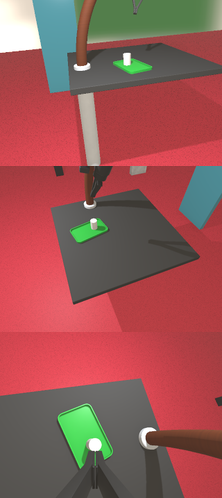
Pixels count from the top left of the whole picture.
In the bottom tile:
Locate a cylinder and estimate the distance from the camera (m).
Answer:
[93, 444], 0.330 m

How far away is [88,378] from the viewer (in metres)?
1.179

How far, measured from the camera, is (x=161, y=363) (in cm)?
167.0

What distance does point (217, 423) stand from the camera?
1.784 meters

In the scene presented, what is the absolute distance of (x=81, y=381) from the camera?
3.737 feet

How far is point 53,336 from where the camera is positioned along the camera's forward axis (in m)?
1.133

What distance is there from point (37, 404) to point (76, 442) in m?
0.195

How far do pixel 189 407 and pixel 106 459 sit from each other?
1667mm

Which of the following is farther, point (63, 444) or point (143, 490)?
point (143, 490)

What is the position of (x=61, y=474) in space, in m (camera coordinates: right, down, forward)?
(-0.163, 0.193, 0.330)

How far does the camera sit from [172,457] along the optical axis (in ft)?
4.419

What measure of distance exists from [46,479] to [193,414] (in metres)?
1.881

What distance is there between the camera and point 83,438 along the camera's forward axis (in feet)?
1.245

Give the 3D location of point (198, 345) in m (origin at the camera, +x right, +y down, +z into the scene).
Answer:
(1.499, -1.224, 2.128)

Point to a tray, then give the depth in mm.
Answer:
[83, 430], 384 mm

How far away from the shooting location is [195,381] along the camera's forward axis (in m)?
1.843

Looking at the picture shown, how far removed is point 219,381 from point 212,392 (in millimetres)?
346
